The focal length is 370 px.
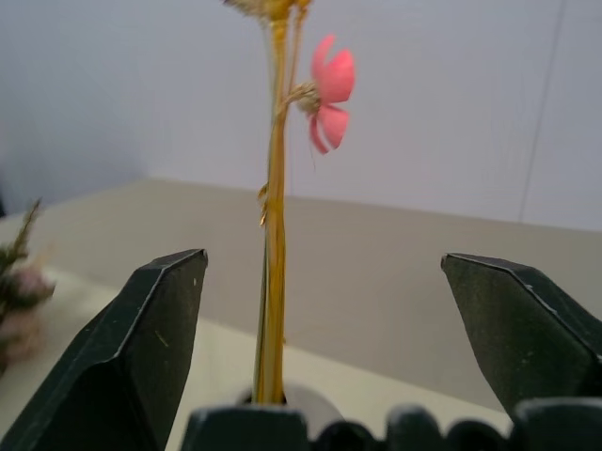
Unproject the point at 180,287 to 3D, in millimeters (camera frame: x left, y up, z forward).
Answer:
(25, -13, 80)

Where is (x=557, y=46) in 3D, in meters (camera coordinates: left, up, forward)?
(-0.324, 0.223, 0.457)

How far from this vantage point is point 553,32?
0.45 meters

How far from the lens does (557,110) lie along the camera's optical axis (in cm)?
48.2

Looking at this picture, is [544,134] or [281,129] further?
[544,134]

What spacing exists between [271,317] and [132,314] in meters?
0.07

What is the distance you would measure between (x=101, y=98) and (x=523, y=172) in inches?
34.58

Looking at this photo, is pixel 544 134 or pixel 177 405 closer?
pixel 177 405

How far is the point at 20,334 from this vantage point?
31.0 cm

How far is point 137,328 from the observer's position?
0.06 metres

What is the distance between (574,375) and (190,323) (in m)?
0.07

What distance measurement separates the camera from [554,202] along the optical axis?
527 millimetres

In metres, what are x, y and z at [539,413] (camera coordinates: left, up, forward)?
(-0.033, -0.025, 0.049)

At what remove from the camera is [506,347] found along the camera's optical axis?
75 mm

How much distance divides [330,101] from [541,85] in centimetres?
48.8

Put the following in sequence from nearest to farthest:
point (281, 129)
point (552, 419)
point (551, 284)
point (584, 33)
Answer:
point (552, 419) < point (551, 284) < point (281, 129) < point (584, 33)

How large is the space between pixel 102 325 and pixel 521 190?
60.3 centimetres

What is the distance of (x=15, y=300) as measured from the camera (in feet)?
1.00

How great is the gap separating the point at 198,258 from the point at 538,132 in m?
0.56

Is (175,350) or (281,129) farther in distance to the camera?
(281,129)

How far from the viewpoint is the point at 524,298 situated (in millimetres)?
70

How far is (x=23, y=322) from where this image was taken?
312 millimetres

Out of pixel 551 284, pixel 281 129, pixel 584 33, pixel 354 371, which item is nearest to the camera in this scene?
pixel 551 284
